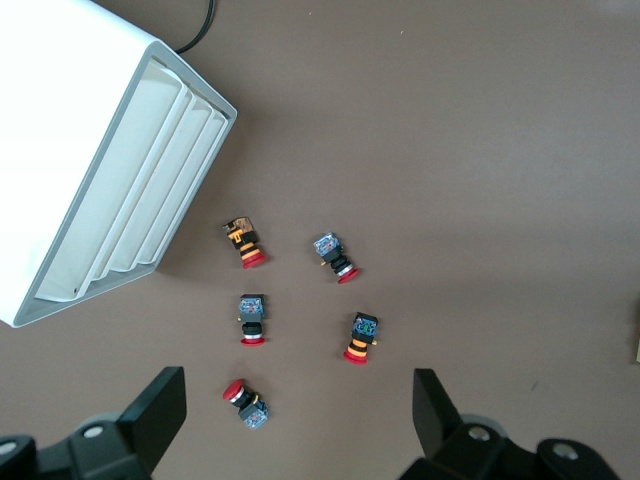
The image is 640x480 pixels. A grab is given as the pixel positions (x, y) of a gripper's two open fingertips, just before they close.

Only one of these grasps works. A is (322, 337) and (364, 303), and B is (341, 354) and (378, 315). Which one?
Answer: B

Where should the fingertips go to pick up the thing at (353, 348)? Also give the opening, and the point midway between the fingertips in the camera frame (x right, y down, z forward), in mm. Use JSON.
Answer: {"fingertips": [[344, 331], [377, 341]], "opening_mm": 57, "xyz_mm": [61, 148, 623]}

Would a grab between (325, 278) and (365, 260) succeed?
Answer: Yes

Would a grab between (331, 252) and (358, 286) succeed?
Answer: No

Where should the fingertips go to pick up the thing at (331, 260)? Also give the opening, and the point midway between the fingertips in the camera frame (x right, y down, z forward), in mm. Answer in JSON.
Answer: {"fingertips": [[322, 266], [349, 250]], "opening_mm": 50, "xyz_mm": [20, 22, 609]}

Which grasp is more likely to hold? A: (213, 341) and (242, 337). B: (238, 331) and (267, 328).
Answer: B

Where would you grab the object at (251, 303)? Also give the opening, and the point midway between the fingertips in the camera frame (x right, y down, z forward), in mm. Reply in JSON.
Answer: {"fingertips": [[237, 318], [270, 318]], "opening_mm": 53, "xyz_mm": [-111, 119, 623]}

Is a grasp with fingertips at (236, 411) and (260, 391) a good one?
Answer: Yes

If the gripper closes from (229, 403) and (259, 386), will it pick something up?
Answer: Yes

